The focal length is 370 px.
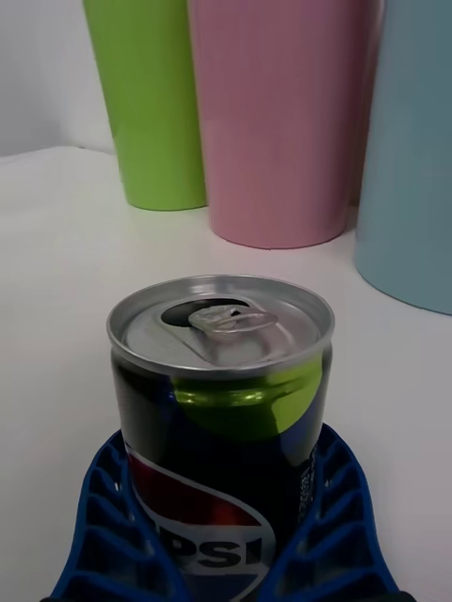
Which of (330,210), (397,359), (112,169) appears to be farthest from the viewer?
(112,169)

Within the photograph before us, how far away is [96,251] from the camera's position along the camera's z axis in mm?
371

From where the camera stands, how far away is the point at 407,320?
0.250 m

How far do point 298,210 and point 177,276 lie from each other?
122 millimetres

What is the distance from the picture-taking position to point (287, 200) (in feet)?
1.068

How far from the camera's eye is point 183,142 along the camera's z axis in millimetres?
401

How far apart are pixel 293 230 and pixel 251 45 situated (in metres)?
0.148

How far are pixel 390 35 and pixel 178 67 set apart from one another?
0.705 feet

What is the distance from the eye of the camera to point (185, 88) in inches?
14.60

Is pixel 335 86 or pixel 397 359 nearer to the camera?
pixel 397 359

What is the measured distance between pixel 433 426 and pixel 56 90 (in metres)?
0.893

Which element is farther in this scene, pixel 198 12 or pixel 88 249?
pixel 88 249

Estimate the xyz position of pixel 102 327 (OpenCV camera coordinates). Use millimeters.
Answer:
(-86, 17, 265)

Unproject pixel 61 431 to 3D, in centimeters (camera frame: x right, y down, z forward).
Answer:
(-8.4, 6.7, 19.2)

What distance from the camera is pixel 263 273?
1.031 ft

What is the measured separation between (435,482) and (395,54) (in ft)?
0.758

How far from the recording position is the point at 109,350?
0.243m

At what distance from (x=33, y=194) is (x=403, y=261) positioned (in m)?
0.523

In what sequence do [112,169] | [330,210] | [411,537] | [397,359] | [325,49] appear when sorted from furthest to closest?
[112,169]
[330,210]
[325,49]
[397,359]
[411,537]

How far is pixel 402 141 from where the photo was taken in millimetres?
226

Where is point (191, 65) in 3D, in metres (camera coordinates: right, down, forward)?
(-0.030, -0.235, 0.360)

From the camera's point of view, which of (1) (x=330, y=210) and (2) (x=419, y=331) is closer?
(2) (x=419, y=331)

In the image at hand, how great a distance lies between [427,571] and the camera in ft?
0.431
